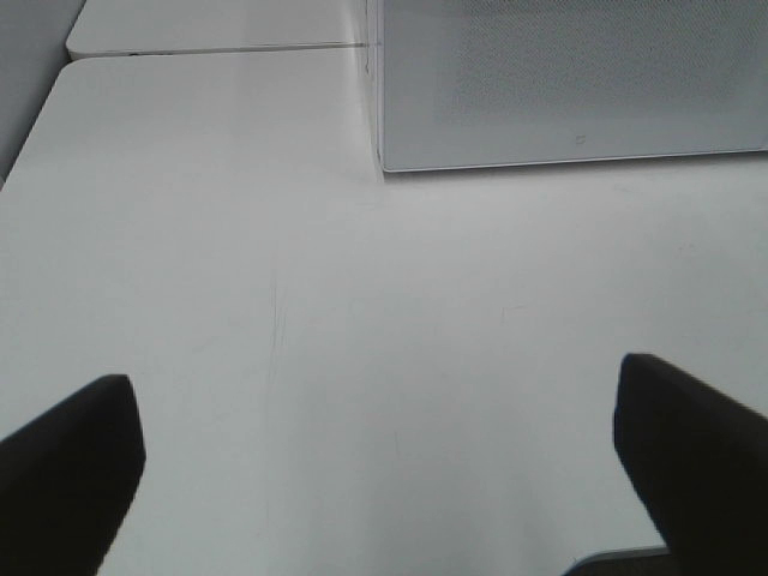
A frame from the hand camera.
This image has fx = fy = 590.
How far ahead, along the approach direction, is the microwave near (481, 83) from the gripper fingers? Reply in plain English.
Along the tool axis, the microwave near (481, 83) sits beyond the tool tip by 37.8 centimetres.

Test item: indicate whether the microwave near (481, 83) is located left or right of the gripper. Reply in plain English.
The lateral correction needed for the microwave near (481, 83) is to the right.

